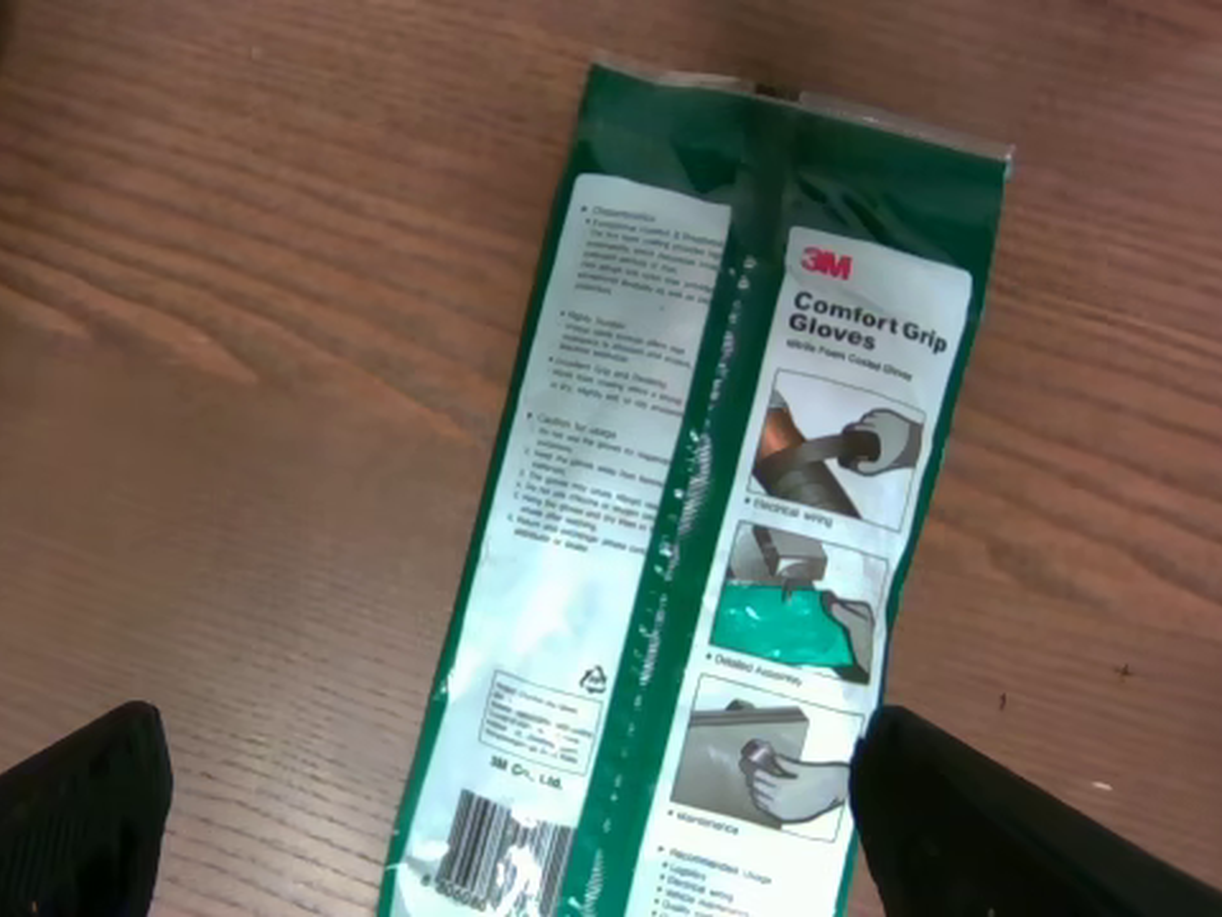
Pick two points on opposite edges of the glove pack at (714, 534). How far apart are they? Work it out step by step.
Physical span ≈ 12.9 cm
Edges: (487, 482), (902, 577)
Apparent span = √((902 − 487)² + (577 − 482)²) = 426 px
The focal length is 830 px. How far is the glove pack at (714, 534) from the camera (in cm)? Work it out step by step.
Depth = focal length × physical span / apparent span = 830 × 12.9 / 426 = 25.1 cm
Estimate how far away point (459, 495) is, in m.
0.268
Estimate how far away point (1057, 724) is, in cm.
25.4
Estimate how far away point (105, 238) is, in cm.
28.0
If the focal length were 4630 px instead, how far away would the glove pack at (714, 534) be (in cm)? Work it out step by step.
Depth = focal length × physical span / apparent span = 4630 × 12.9 / 426 = 140.2 cm
